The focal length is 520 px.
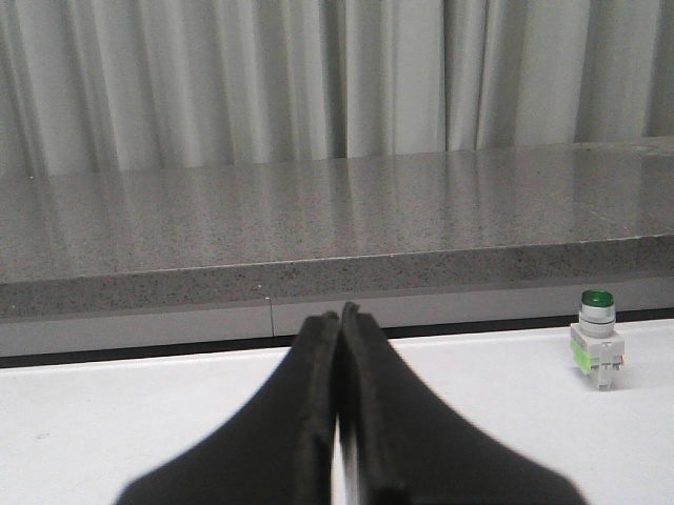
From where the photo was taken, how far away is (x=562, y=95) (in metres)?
1.144

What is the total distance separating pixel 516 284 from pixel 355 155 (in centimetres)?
66.5

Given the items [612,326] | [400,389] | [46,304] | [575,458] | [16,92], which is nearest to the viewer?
[400,389]

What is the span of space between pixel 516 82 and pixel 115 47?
0.860 meters

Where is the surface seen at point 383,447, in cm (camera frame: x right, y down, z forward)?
(0.6, 2.8, 6.6)

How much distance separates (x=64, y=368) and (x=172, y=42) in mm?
742

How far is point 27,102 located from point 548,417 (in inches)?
45.57

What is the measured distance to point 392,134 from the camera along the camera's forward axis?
1145 millimetres

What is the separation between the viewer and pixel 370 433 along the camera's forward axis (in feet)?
0.237

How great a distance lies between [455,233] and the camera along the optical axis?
0.567m

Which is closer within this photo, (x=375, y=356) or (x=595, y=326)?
(x=375, y=356)

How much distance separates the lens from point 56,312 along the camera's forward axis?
52.5cm

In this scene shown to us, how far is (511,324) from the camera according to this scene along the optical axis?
55.2cm

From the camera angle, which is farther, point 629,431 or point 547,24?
point 547,24

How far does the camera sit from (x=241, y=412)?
0.078 m

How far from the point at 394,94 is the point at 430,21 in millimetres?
157

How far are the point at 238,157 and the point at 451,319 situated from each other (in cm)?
75.1

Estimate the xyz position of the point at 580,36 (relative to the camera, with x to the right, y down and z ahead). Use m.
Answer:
(0.512, -0.407, 1.097)

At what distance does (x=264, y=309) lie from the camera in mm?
542

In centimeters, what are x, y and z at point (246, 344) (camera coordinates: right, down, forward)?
(-9.8, 12.5, 55.8)

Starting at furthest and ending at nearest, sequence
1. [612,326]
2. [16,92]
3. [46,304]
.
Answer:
[16,92], [46,304], [612,326]

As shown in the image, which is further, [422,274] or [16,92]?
[16,92]

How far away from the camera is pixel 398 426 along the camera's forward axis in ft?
0.237
